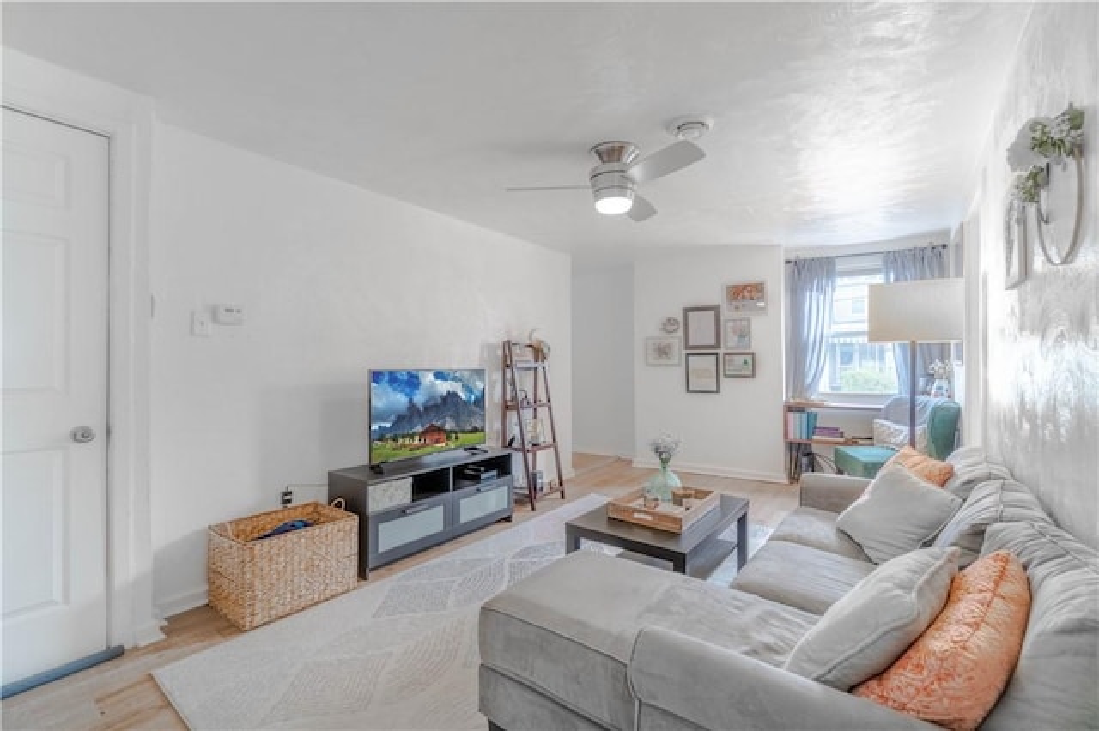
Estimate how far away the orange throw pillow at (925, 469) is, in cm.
234.8
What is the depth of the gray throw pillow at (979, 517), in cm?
159.4
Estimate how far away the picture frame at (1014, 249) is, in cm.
177.4
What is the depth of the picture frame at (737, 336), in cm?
537.9
